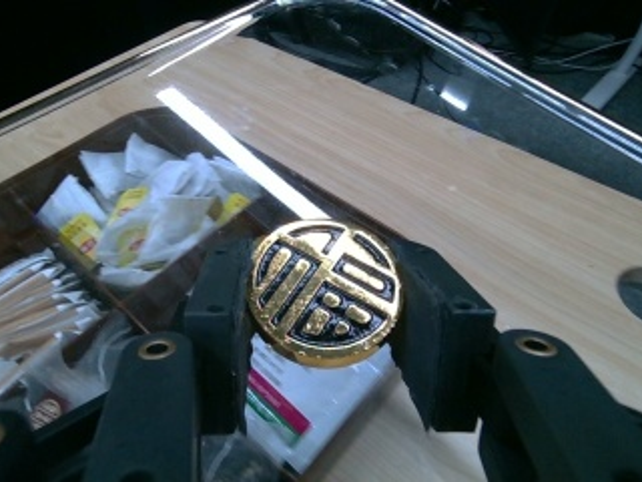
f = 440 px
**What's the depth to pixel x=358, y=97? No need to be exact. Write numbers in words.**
seventeen inches

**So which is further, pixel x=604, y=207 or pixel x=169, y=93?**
pixel x=169, y=93

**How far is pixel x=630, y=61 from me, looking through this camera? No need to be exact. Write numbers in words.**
sixty-three inches

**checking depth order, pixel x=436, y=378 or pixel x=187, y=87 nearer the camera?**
pixel x=436, y=378

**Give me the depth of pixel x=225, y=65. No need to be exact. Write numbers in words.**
nineteen inches

